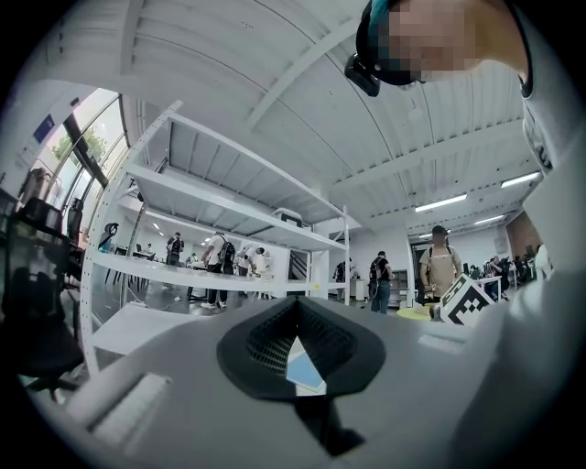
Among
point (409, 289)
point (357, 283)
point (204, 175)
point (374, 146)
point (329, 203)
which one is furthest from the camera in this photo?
point (357, 283)

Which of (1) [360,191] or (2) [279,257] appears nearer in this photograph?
(1) [360,191]

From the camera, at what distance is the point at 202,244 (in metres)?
5.618

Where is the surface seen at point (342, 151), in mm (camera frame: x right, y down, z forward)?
(727, -1199, 1845)

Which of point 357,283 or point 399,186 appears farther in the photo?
point 357,283

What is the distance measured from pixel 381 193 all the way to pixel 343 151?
1.495 meters

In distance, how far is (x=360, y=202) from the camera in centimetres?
315.8

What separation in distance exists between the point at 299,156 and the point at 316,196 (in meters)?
1.106

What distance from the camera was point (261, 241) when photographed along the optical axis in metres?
1.430

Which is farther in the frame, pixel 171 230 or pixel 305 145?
pixel 171 230

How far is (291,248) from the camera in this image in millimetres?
1701

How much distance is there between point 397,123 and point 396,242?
13.339 feet

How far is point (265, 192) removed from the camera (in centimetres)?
132.2

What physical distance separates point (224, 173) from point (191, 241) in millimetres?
5973

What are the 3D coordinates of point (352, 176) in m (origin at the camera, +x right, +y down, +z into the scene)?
(1.049, -0.988, 2.275)

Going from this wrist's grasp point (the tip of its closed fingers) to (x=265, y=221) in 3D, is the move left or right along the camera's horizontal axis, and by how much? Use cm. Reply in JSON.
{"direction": "left", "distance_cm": 19.0}

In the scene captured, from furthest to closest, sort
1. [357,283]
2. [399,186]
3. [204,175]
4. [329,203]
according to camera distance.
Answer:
[357,283]
[399,186]
[329,203]
[204,175]

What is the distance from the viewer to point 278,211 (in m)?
1.201

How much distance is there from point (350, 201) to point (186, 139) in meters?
3.188

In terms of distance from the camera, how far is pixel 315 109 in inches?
50.56

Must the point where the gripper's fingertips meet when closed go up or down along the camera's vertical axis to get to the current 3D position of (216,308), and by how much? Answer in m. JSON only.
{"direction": "down", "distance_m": 1.362}

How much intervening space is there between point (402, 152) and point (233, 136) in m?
2.451

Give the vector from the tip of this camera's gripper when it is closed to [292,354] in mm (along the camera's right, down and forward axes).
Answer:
(-16, 436, 326)

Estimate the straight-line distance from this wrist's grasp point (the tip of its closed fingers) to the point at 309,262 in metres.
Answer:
1.852

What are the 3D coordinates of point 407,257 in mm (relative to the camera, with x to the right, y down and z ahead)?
(3754, 887, 3774)

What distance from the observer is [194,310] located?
5.682 ft

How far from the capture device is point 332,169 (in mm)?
2219
